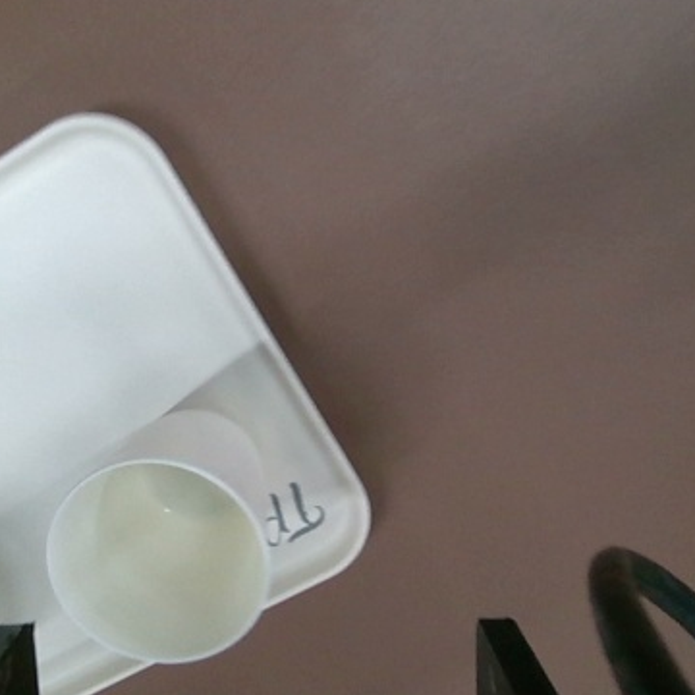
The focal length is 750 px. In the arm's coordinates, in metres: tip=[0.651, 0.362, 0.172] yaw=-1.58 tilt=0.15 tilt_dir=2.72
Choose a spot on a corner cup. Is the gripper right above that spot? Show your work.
Corner cup: pixel (157, 560)
Where the gripper would land: (299, 405)
Error right in the image: about -0.060 m
Error up in the image: about -0.066 m
Image right, in the arm's axes = (cos(yaw), sin(yaw)) = (cos(-1.58), sin(-1.58)) = (-0.009, -1.000)
Image up, in the arm's axes = (-sin(yaw), cos(yaw)) = (1.000, -0.009)
Move = error right * image right + error up * image up = -0.060 * (-0.009, -1.000) + (-0.066) * (1.000, -0.009) = (-0.065, 0.061) m
Target = tip + move = (0.651, 0.362) + (-0.065, 0.061) = (0.586, 0.423) m
Length of the move = sqrt((-0.065)^2 + 0.061^2) = 0.089 m
Lined up (within 0.02 m)? 0.089 >= 0.02, so no
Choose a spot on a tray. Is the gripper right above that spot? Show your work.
Tray: pixel (14, 321)
Where the gripper would land: (299, 405)
Error right in the image: about -0.119 m
Error up in the image: about 0.037 m
Image right, in the arm's axes = (cos(yaw), sin(yaw)) = (cos(-1.58), sin(-1.58)) = (-0.009, -1.000)
Image up, in the arm's axes = (-sin(yaw), cos(yaw)) = (1.000, -0.009)
Move = error right * image right + error up * image up = -0.119 * (-0.009, -1.000) + 0.037 * (1.000, -0.009) = (0.038, 0.119) m
Target = tip + move = (0.651, 0.362) + (0.038, 0.119) = (0.689, 0.481) m
Length of the move = sqrt(0.038^2 + 0.119^2) = 0.125 m
Lined up (within 0.02 m)? 0.125 >= 0.02, so no
